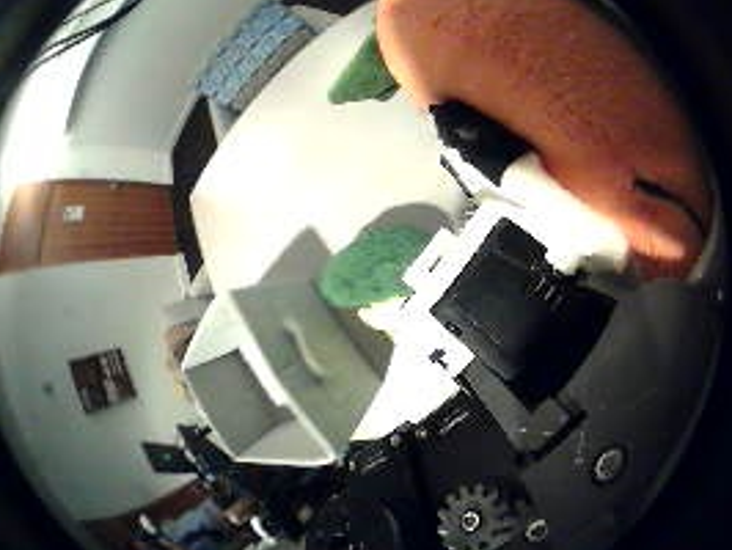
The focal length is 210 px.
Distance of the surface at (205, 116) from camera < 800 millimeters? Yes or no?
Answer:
No
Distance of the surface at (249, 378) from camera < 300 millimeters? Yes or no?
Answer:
No
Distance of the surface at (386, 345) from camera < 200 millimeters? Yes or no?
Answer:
No
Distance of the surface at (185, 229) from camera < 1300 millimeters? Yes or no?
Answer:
No
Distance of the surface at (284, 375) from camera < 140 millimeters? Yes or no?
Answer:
No
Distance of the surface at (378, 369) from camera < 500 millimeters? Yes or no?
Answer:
Yes
